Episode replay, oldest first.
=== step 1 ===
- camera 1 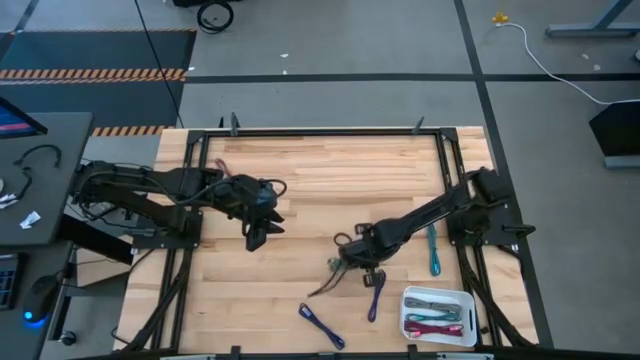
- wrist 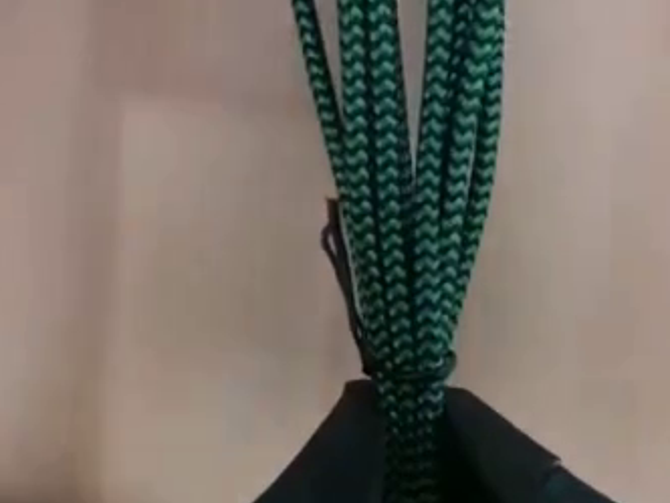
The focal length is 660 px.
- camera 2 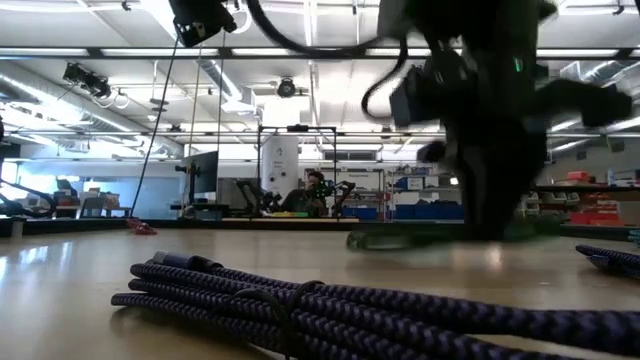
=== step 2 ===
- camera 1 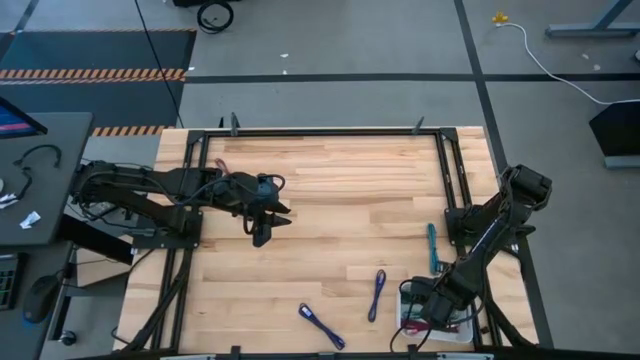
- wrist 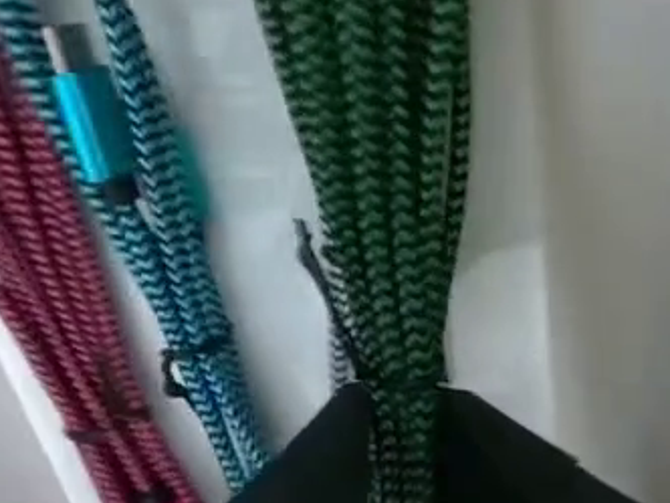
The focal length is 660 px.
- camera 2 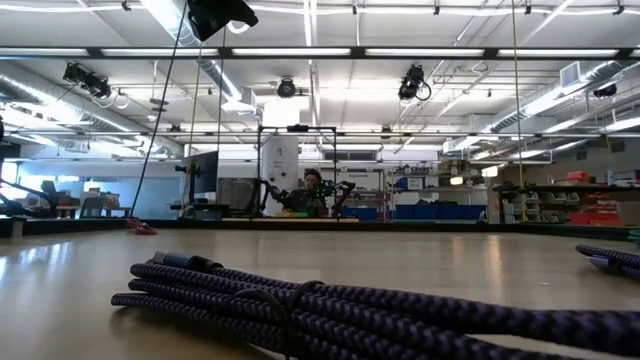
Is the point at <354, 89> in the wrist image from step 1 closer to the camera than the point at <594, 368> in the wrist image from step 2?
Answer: yes
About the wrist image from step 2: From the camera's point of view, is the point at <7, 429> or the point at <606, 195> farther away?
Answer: the point at <7, 429>
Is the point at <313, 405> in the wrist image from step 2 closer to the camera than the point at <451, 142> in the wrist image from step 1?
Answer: no
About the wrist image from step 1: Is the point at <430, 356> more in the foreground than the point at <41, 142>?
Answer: yes
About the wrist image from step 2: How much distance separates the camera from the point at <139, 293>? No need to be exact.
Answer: approx. 13 centimetres
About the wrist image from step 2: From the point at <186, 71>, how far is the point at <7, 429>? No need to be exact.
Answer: approx. 10 centimetres
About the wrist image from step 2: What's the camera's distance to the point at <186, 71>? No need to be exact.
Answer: approx. 12 centimetres
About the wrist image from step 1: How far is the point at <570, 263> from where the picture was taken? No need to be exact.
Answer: approx. 12 centimetres
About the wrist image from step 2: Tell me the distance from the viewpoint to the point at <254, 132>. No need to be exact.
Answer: approx. 12 centimetres
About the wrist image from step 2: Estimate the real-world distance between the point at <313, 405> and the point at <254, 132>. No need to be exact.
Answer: approx. 6 centimetres
